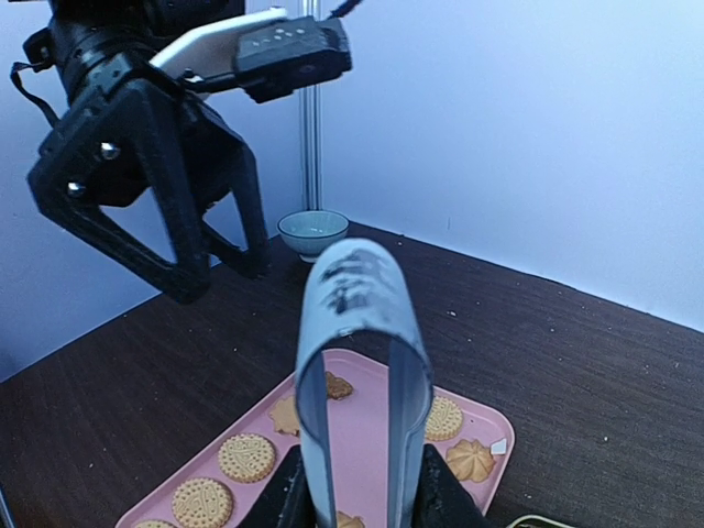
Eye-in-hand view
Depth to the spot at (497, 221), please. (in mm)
602
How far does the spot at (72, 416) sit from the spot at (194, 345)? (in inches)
6.7
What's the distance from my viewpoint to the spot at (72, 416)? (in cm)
28.9
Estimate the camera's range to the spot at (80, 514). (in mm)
202
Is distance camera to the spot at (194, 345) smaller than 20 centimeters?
no
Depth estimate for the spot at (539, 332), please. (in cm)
43.9
